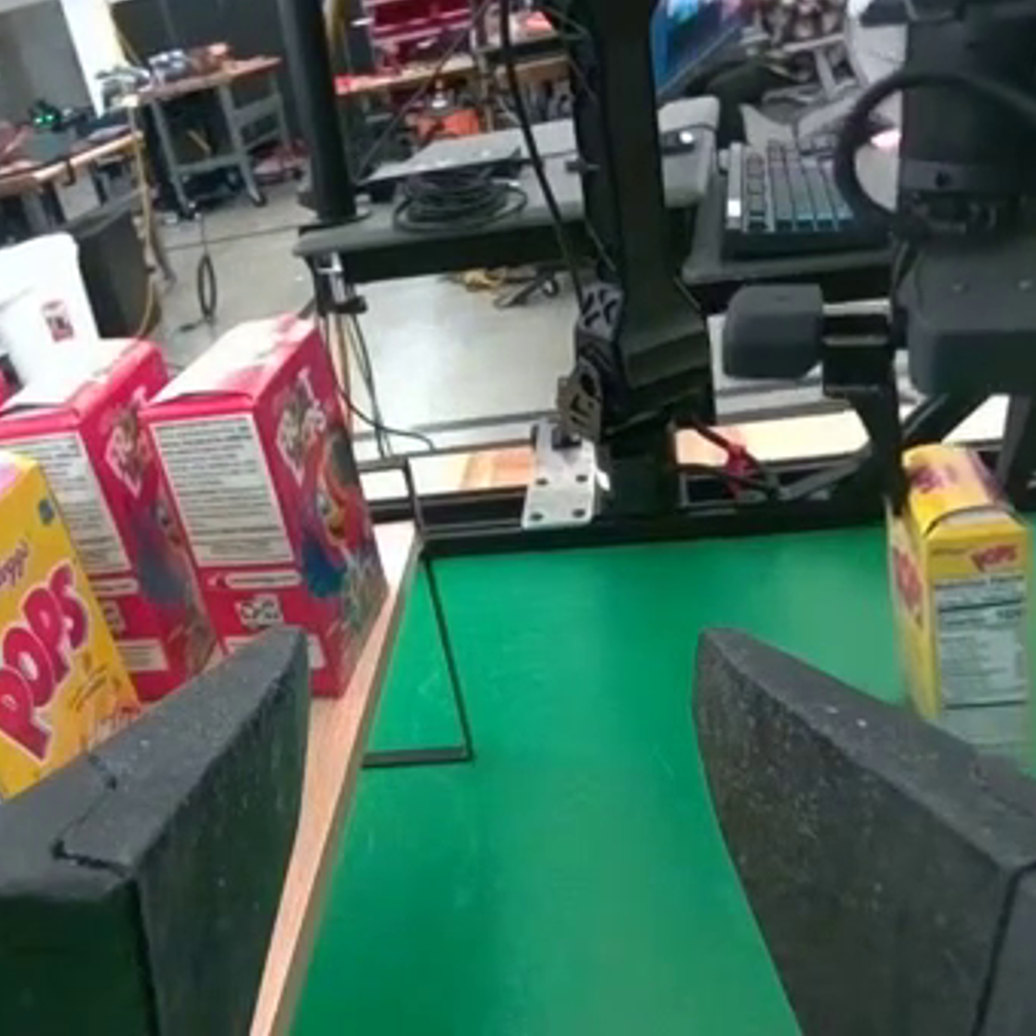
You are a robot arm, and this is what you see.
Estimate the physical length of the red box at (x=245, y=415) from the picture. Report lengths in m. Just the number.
0.133
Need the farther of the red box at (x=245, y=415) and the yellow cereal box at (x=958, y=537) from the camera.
yellow cereal box
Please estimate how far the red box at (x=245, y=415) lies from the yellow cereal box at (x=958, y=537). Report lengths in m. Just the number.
0.289
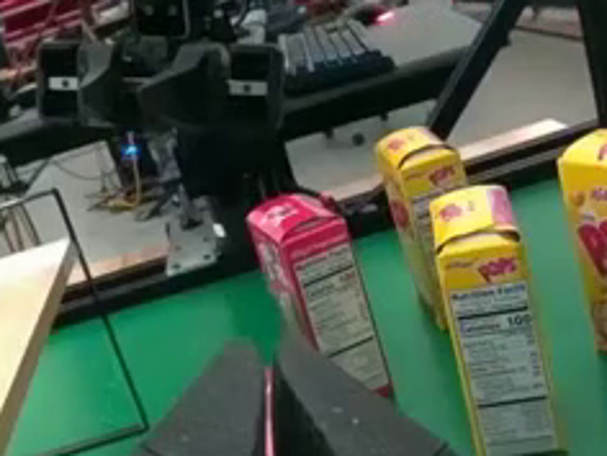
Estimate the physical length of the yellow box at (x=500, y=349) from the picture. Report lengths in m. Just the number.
0.137
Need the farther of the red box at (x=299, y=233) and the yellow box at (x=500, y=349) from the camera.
red box
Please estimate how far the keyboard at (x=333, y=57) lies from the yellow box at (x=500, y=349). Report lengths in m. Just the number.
0.883
